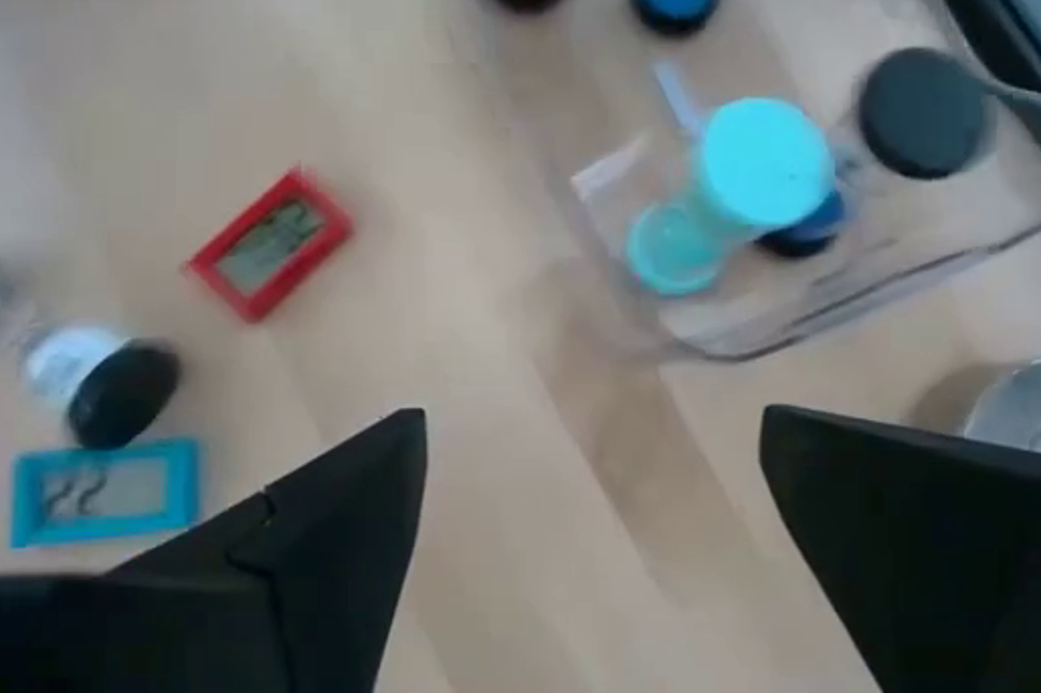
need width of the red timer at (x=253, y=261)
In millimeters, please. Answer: 36 mm
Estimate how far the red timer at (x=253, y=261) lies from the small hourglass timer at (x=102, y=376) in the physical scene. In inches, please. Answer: 2.8 in
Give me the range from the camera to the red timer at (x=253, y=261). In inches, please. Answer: 10.9 in
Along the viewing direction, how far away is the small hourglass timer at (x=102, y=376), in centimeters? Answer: 23.3 cm
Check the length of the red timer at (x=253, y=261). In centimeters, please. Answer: 6.0 cm
